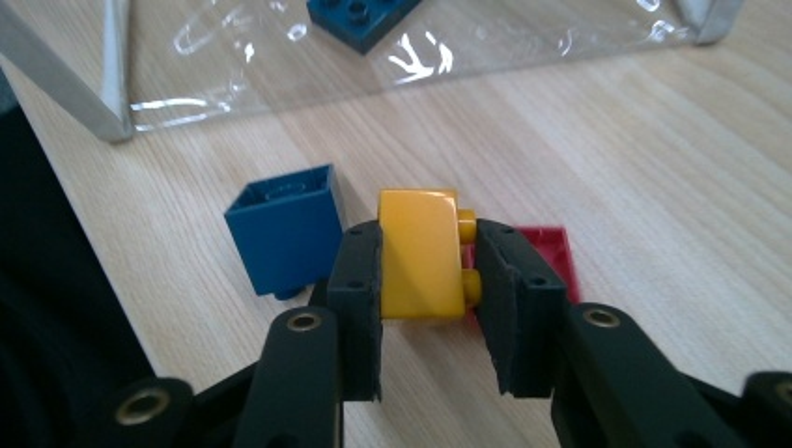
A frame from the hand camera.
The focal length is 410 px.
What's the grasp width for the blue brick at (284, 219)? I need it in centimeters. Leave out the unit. 3.1
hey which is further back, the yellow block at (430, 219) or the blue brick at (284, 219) blue brick
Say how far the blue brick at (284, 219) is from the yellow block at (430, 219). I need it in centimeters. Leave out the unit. 4.5
